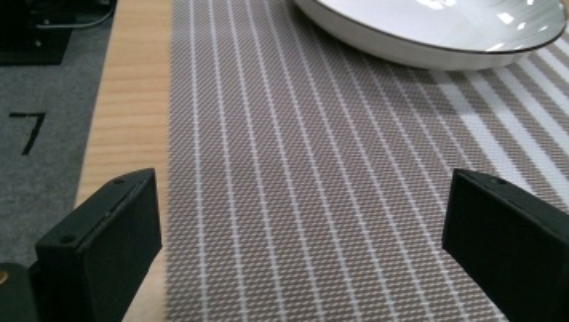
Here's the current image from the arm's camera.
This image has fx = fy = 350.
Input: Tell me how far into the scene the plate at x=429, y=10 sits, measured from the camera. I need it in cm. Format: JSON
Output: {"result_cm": 26}
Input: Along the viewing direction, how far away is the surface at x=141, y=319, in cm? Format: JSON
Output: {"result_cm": 11}
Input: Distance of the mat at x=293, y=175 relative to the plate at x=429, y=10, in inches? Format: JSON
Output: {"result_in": 8}
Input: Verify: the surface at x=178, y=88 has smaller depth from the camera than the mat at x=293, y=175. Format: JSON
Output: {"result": false}
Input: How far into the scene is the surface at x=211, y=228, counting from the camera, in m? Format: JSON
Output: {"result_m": 0.13}
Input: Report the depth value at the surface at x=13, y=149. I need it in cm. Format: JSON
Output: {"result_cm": 90}
